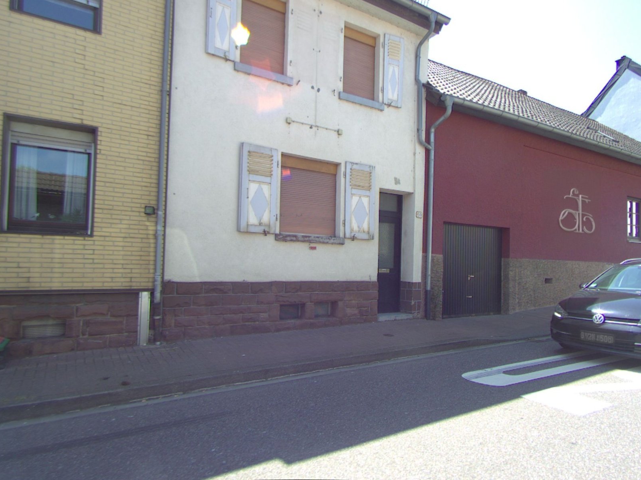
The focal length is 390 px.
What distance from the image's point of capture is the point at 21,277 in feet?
15.8

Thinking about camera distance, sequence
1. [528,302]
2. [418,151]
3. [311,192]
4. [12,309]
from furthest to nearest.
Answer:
[528,302] → [418,151] → [311,192] → [12,309]

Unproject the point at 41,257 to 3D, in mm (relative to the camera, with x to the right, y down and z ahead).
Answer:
(-3621, 216, 4960)

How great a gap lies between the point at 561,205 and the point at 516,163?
9.70 ft

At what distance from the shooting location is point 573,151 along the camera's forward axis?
12229 mm

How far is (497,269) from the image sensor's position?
10.4 meters

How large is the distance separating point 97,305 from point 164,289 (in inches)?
35.8

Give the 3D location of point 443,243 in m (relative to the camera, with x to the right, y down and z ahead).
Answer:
(2.86, 0.09, 9.39)

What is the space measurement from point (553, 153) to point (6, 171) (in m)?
12.7

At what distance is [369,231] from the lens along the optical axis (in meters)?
7.90

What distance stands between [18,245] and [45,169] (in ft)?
16.3

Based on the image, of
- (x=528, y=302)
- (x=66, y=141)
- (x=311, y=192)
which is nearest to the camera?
(x=66, y=141)

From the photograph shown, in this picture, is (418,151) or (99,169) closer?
(99,169)

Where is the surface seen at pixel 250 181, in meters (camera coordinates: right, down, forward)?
(-1.18, -0.94, 6.59)

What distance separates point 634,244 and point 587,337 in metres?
10.8

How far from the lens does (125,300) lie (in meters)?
5.50

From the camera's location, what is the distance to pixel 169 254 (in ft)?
19.4

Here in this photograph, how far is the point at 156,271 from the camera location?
18.6 ft

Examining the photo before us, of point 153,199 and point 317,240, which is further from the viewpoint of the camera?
point 317,240

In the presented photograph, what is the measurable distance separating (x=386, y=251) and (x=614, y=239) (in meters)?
9.48

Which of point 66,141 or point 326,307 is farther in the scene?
point 326,307

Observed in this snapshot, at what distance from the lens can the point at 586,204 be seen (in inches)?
502

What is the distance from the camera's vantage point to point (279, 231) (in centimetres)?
709
